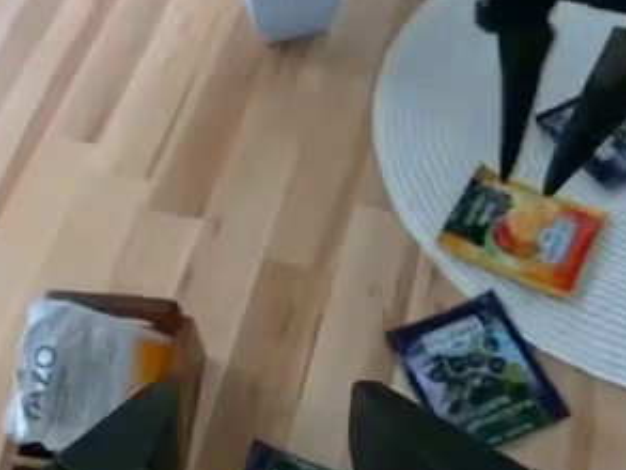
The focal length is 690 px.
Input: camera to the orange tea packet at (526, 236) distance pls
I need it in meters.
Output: The orange tea packet at (526, 236) has a depth from the camera of 0.417 m.
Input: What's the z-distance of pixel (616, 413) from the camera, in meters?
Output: The distance from the camera to pixel (616, 413) is 0.361 m.
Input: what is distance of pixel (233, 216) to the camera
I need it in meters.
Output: Pixel (233, 216) lies at roughly 0.436 m from the camera.
